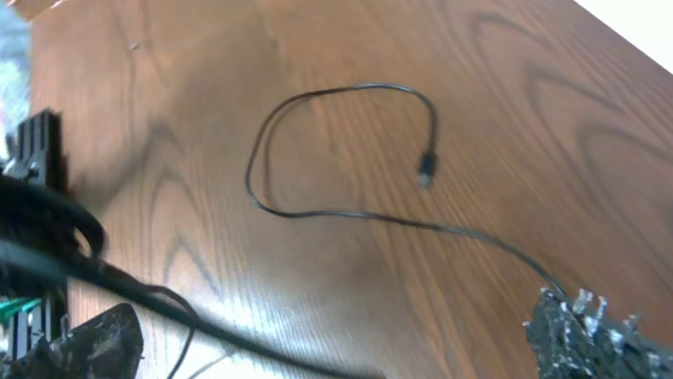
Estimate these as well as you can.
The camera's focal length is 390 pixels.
Euclidean the surface at column 573, row 153–the surface at column 101, row 88 (millimeters) = 704
the surface at column 101, row 88 distance from lens (millimeters) = 653
straight-line distance the surface at column 166, row 116 to the surface at column 518, row 15 (millimeters) = 505
depth reading for the surface at column 573, row 153 (millimeters) = 402
farther from viewpoint the surface at column 454, row 196 vs the surface at column 83, row 35 = surface at column 83, row 35
camera-to-surface at column 518, row 15 distance (millimeters) = 497
